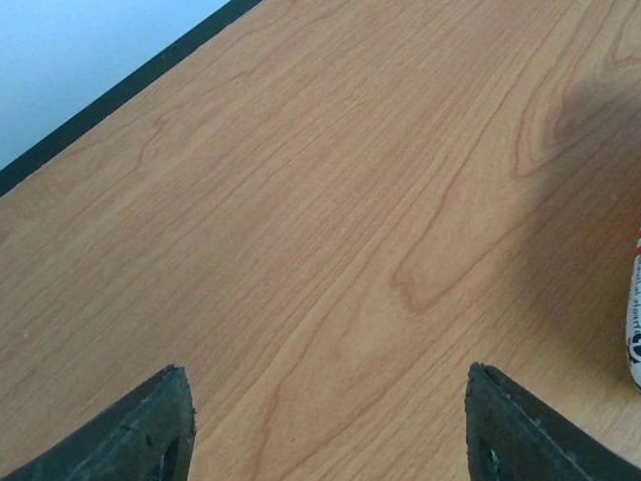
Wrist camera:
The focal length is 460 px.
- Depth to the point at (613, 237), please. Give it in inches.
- 8.9 inches
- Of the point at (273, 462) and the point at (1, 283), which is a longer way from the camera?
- the point at (1, 283)
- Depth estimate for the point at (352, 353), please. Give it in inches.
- 8.4 inches
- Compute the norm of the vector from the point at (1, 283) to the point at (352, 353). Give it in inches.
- 7.2 inches
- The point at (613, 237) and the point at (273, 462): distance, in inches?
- 7.6 inches
